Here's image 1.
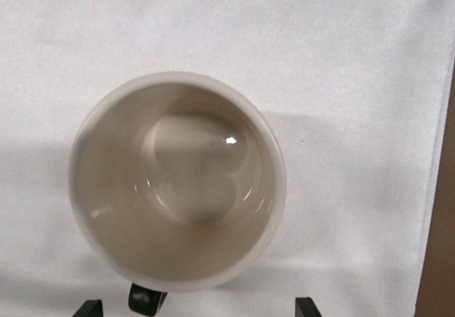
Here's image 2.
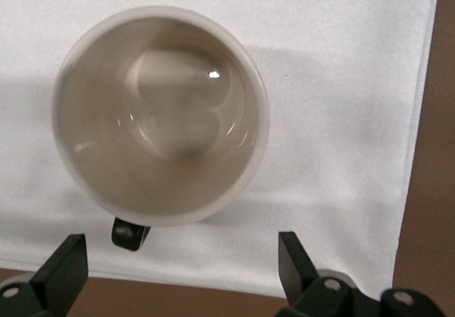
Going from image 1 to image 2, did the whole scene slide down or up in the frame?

up

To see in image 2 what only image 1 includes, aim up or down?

up

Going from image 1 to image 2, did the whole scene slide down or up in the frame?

up

